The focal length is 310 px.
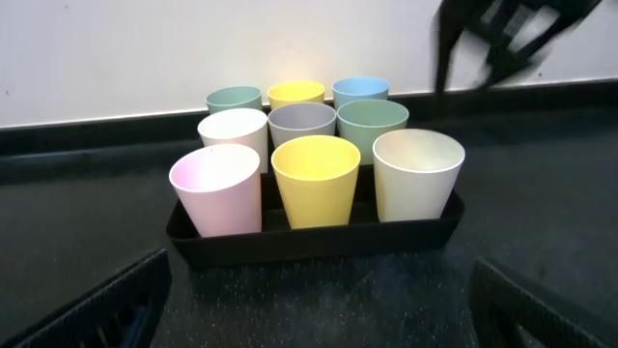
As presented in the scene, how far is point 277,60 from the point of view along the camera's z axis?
1.466 feet

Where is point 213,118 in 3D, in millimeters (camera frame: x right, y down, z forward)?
(-101, -65, 359)

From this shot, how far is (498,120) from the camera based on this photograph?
50.1 centimetres

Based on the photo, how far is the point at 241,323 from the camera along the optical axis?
0.789 ft

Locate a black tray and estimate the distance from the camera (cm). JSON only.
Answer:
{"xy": [319, 243], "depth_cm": 27.6}

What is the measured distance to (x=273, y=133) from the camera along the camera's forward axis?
344 millimetres

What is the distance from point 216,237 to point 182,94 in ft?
0.95

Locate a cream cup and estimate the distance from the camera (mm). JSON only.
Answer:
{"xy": [417, 174], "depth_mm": 250}

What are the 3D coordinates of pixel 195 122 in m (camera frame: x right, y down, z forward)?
(-0.165, -0.081, 0.483)

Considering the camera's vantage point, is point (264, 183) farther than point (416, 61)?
No

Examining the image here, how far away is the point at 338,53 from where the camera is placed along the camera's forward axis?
1.452 ft

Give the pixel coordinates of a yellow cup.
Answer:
(316, 179)

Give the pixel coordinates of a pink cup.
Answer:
(217,188)

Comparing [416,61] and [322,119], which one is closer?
[322,119]

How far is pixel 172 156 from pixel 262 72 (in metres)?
0.18

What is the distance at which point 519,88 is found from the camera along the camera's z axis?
48.0 cm

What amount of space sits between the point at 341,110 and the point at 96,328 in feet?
1.10

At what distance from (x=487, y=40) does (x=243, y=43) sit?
0.33m

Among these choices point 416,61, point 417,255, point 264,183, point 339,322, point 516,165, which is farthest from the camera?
point 416,61

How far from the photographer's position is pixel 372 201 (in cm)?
35.1

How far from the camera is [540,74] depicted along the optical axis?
0.47m
